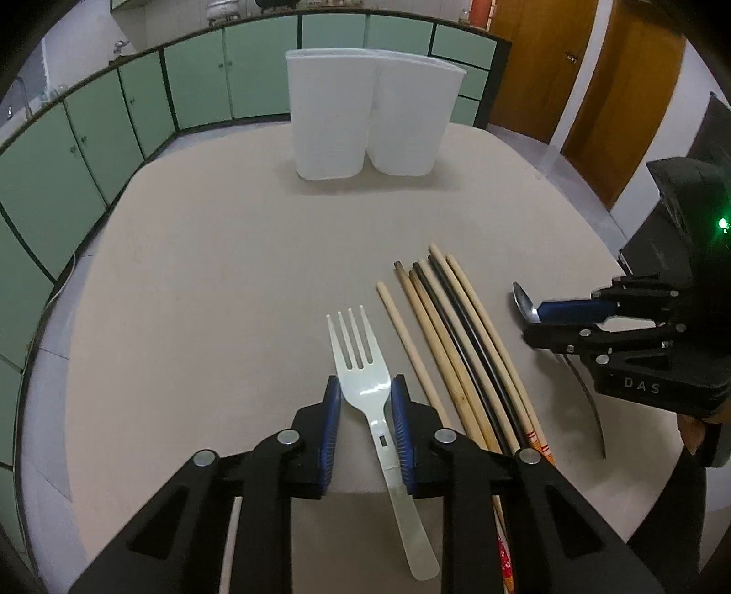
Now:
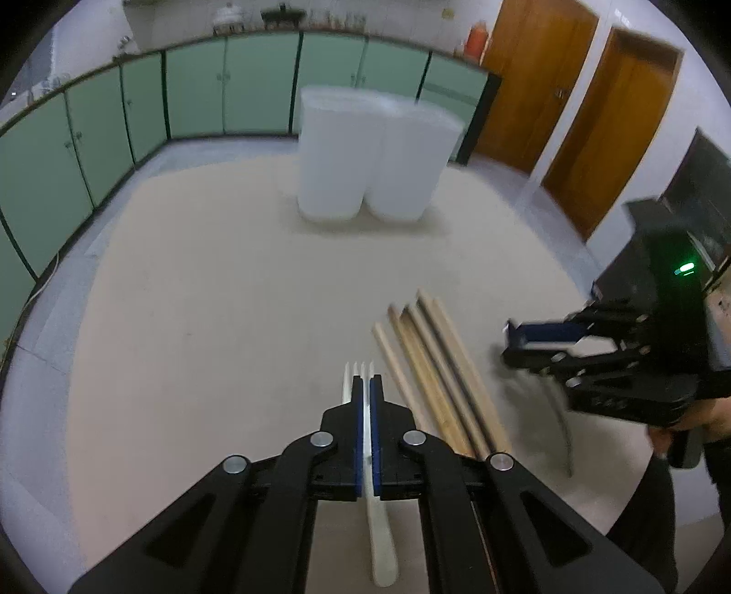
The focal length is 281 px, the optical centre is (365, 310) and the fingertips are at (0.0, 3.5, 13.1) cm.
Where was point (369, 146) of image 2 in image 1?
[363, 93]
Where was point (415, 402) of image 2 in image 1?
[427, 373]
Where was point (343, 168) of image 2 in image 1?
[337, 121]
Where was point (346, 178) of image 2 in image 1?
[343, 131]
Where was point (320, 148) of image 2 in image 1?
[308, 101]
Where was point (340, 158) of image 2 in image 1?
[332, 109]
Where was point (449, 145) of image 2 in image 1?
[451, 91]
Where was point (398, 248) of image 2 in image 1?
[406, 203]
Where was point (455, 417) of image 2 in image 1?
[476, 390]
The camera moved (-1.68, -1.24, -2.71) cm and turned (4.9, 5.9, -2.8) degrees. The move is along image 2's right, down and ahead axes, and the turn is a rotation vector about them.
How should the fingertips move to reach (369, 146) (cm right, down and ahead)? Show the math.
Match in image 1: (363, 93)
Lens distortion: large, but it mostly cancels out here
Corrected for the turn = (363, 93) rotated by (-4.9, -5.9, 2.8) degrees = (344, 128)
Parallax in x = 344 - 369 = -25 px
Pixels from centre = 344 - 365 = -21 px
Depth = (focal length * move right - pixels from centre * move ahead) / parallax = (281 * (-1.68) - (-21) * (-2.71)) / (-25) = (-472.08 - 56.91) / (-25) = -528.99 / (-25) = 21.2 cm
Right of the camera ≈ 0.4 cm
Down from the camera ≈ -14.2 cm
Offset = (right, down, depth) - fingertips = (0.4, -14.2, 21.2) - (0.0, 3.5, 13.1) = (0.4, -17.7, 8.1) cm
Between the fingers? no
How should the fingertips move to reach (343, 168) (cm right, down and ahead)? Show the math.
Match in image 1: (337, 121)
Lens distortion: large, but it mostly cancels out here
Corrected for the turn = (337, 121) rotated by (-4.9, -5.9, 2.8) degrees = (318, 150)
Parallax in x = 318 - 343 = -25 px
Pixels from centre = 318 - 365 = -47 px
Depth = (focal length * move right - pixels from centre * move ahead) / parallax = (281 * (-1.68) - (-47) * (-2.71)) / (-25) = (-472.08 - 127.37) / (-25) = -599.45 / (-25) = 24.0 cm
Right of the camera ≈ -2.1 cm
Down from the camera ≈ -13.4 cm
Offset = (right, down, depth) - fingertips = (-2.1, -13.4, 24.0) - (0.0, 3.5, 13.1) = (-2.1, -16.9, 10.9) cm
Between the fingers? no
